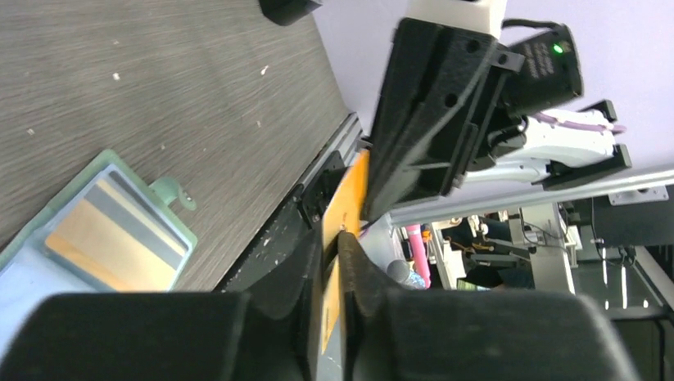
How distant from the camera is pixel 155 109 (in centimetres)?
29.5

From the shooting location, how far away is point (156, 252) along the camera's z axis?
0.26 m

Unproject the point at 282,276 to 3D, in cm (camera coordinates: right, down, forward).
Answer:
(-1.4, 2.2, 9.1)

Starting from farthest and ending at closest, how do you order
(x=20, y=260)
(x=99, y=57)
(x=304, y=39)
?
1. (x=304, y=39)
2. (x=99, y=57)
3. (x=20, y=260)

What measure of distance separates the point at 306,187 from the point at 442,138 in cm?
31.8

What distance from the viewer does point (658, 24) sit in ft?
1.98

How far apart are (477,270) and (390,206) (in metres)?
1.48

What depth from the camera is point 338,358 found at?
0.50 meters

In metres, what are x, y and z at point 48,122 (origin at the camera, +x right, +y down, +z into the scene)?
(-0.180, -0.043, 0.217)

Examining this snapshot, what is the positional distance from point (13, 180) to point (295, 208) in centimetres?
31.0

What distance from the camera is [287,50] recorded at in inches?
21.74

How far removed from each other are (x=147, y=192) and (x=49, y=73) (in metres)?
0.10

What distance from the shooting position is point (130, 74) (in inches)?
10.94

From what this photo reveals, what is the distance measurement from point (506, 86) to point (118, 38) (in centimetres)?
30.3

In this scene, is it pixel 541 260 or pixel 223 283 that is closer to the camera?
pixel 223 283

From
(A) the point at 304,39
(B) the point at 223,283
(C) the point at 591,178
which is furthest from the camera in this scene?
(A) the point at 304,39

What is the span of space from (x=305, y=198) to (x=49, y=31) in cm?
32.1

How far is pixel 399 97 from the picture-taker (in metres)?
0.20

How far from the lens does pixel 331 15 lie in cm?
71.7

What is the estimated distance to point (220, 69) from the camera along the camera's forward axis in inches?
15.29

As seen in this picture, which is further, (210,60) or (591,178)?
(591,178)

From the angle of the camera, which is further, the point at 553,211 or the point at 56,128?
the point at 553,211

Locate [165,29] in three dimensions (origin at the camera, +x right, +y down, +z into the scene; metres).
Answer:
(-0.158, -0.149, 0.323)
